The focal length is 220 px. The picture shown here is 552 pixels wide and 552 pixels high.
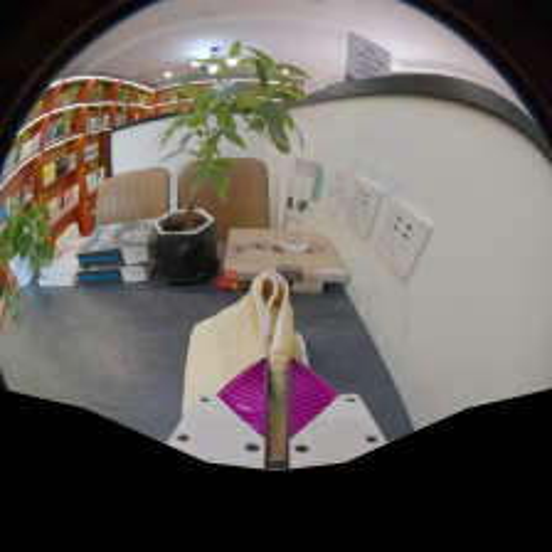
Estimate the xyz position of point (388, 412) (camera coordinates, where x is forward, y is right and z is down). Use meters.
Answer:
(0.234, 0.164, 0.202)

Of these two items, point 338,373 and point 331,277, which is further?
point 331,277

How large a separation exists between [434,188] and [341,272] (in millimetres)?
250

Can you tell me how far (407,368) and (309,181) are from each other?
13.91 inches

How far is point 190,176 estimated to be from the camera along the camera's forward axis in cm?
78.1

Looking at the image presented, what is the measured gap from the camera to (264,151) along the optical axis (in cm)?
125.1

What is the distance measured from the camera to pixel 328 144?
46.0cm

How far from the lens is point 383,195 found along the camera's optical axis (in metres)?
0.300

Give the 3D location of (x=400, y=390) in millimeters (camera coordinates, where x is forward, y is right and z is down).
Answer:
(259, 195, 181)

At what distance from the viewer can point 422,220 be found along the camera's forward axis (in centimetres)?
22.0

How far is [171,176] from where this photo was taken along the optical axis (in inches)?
47.83

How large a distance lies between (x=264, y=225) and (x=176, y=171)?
811 mm

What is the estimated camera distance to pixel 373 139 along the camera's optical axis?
0.963 feet

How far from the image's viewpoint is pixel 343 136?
0.386 m

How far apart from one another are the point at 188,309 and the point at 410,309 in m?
0.360

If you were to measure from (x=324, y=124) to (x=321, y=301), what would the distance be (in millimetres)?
465

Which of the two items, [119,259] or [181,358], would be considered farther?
[119,259]

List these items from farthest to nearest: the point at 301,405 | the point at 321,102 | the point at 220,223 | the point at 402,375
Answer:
1. the point at 220,223
2. the point at 321,102
3. the point at 402,375
4. the point at 301,405

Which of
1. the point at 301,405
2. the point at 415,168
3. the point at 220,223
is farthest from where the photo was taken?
the point at 220,223

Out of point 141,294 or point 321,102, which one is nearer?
point 141,294

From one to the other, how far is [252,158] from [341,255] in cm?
67.4

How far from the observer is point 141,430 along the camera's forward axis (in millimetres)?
179

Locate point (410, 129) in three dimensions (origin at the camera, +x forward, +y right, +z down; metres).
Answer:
(0.204, 0.190, -0.208)
